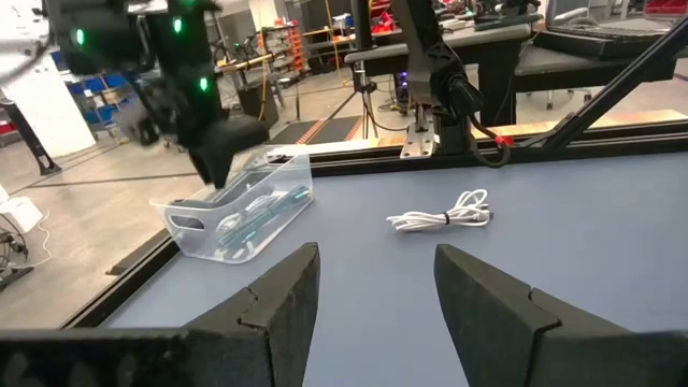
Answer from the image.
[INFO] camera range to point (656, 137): 47.3 centimetres
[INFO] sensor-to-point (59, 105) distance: 362.6 centimetres
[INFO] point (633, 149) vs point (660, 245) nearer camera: point (660, 245)
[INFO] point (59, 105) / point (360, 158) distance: 437.4 centimetres
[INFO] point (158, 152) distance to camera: 378.5 centimetres
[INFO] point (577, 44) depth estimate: 77.3 centimetres
